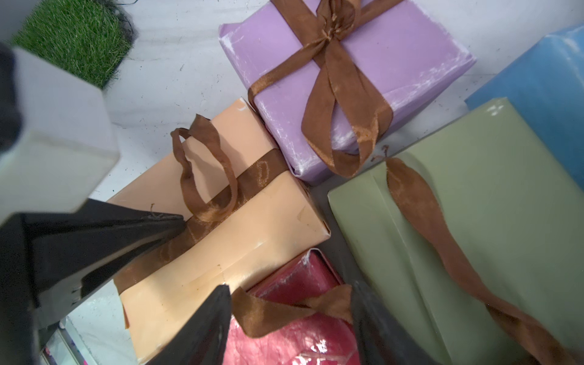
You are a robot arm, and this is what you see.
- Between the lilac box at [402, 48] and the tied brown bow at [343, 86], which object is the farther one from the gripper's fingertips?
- the lilac box
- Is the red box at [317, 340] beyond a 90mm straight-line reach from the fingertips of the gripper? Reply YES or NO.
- NO
